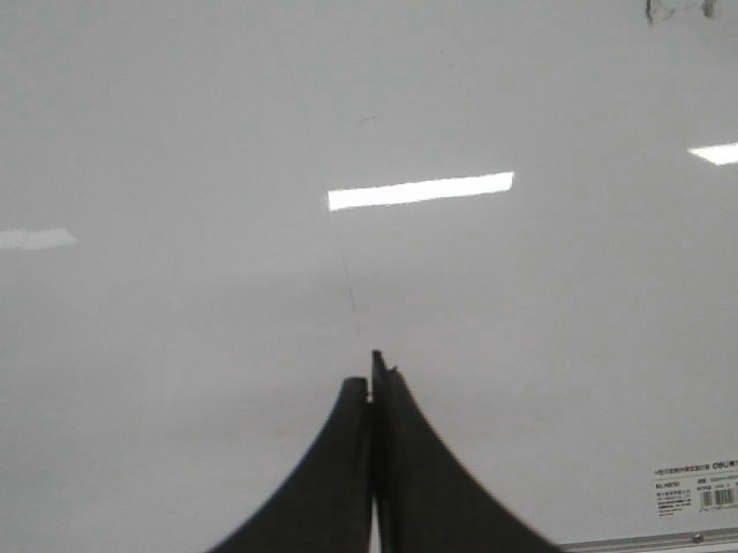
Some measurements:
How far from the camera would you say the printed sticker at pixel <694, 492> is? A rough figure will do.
31 cm
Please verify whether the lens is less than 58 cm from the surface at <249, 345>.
yes
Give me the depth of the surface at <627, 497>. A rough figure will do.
31 cm
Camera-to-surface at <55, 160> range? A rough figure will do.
32 cm
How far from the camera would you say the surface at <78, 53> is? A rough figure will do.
31 cm
